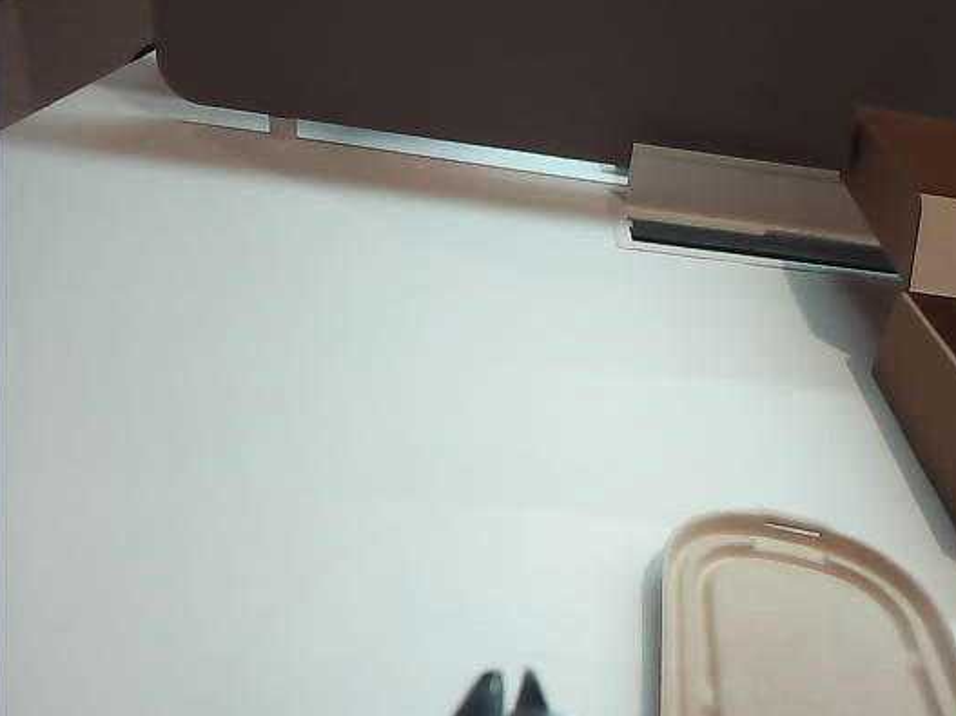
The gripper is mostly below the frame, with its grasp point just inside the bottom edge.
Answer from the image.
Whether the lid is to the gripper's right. yep
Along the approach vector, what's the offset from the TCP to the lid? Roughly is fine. about 0.17 m
